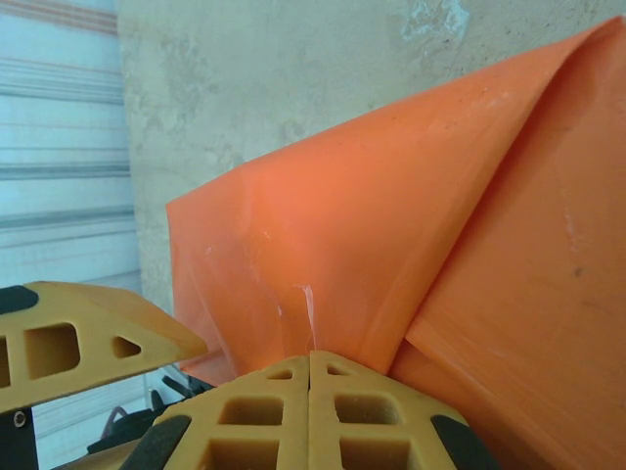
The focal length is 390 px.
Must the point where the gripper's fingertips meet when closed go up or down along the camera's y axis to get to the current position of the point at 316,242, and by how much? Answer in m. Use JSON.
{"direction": "up", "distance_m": 0.032}

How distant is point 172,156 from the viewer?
1.603 ft

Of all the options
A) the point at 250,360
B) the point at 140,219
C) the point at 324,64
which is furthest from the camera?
the point at 140,219

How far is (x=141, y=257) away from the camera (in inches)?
24.85

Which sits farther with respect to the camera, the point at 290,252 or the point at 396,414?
the point at 290,252

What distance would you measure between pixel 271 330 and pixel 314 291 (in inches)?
0.91

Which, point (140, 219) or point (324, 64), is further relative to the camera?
point (140, 219)

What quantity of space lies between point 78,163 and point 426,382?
26.12 inches

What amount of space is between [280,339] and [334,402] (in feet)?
0.102

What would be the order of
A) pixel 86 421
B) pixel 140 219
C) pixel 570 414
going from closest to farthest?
pixel 570 414
pixel 140 219
pixel 86 421

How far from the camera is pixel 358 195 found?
70mm

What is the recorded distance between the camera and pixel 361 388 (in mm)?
74

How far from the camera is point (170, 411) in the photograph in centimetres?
6.6

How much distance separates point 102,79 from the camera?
598 mm

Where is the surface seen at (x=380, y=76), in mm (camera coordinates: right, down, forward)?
(44, -100, 246)

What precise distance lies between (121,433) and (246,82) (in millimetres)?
356

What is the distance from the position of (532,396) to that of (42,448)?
79.6 cm

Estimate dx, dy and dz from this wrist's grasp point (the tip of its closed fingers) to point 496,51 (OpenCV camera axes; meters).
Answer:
(0.093, -0.125, 0.099)

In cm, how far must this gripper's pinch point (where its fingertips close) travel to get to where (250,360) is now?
2.3

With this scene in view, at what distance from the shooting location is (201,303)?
0.433 feet

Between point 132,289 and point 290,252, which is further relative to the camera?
point 132,289

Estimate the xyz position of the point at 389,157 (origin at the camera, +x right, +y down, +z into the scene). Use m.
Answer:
(0.013, -0.013, 0.065)

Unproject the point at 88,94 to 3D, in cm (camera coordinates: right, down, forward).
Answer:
(-34.3, -21.3, 58.9)

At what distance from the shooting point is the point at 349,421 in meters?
0.074

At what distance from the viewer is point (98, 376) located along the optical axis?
86mm

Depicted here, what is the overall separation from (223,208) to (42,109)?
1.961 feet

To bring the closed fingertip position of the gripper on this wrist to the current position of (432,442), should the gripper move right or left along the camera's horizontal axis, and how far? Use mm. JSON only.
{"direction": "right", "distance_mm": 18}
